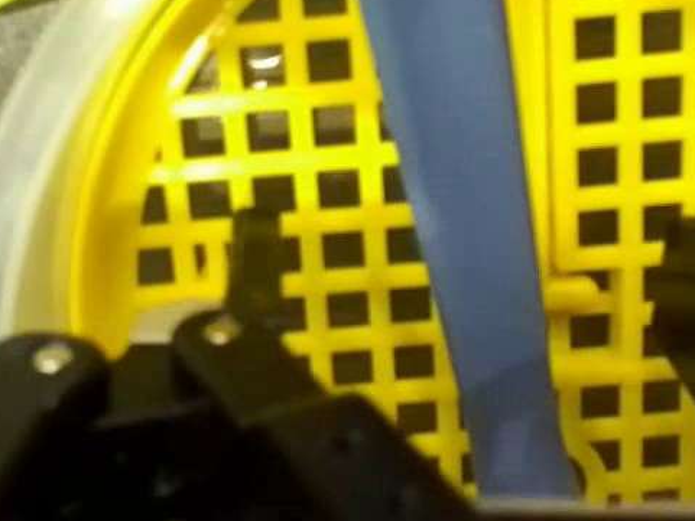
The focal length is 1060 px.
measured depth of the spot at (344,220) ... 18.2cm
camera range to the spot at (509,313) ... 16.6cm
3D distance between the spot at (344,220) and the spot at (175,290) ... 3.2cm
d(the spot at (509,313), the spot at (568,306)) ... 2.6cm
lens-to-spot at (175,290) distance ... 18.6cm
